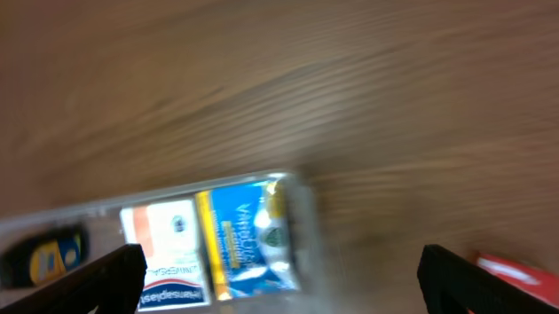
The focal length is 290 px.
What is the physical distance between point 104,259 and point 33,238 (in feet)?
0.951

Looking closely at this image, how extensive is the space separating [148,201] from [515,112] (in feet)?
1.332

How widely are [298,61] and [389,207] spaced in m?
0.184

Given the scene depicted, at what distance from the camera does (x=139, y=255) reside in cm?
9.5

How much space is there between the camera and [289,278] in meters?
0.282

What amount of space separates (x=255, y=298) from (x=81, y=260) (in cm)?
20.6

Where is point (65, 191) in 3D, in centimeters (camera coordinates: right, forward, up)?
(-25.8, 34.2, -4.1)

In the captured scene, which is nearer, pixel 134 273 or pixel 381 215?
pixel 134 273

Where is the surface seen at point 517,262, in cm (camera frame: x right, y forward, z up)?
(24.4, 29.4, -10.9)

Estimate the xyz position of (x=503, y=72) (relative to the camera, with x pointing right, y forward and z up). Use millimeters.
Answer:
(229, 292, 87)

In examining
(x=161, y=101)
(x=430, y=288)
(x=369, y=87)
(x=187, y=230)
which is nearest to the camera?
(x=430, y=288)

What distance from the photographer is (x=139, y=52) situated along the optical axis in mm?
330

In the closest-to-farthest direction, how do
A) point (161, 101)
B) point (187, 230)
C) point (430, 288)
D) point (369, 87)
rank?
point (430, 288), point (187, 230), point (369, 87), point (161, 101)

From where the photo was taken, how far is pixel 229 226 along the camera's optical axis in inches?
10.99

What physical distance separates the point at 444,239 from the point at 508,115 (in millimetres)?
142

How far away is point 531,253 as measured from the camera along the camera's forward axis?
0.292 metres

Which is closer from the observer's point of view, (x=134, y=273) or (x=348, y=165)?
(x=134, y=273)

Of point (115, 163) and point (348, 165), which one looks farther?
point (115, 163)

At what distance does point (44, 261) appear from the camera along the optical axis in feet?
0.937

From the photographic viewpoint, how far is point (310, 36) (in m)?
0.310

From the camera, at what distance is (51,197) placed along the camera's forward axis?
344mm

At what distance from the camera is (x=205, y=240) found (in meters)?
0.280

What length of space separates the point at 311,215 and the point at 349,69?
0.163 metres
